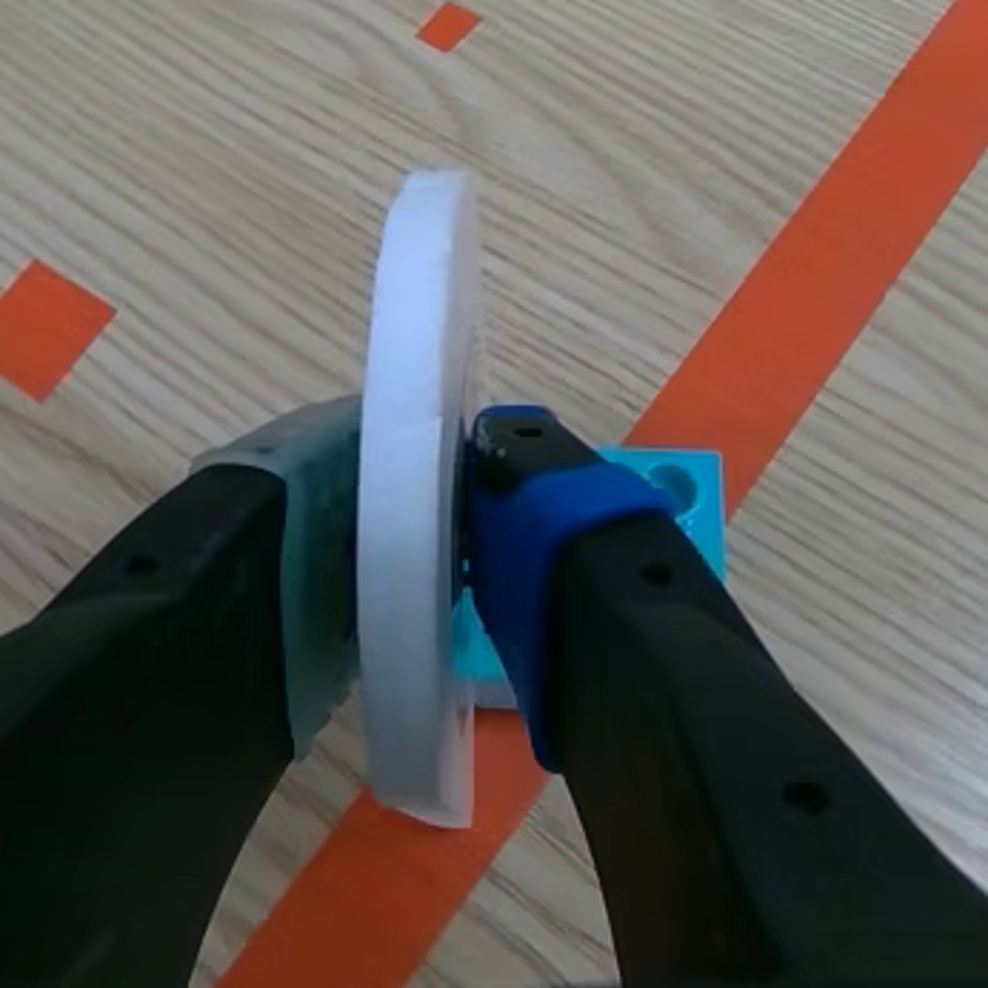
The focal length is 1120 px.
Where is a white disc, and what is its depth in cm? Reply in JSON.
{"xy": [421, 386], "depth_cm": 9.3}
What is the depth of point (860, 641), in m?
0.15
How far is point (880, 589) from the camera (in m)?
0.16
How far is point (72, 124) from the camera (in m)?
0.20
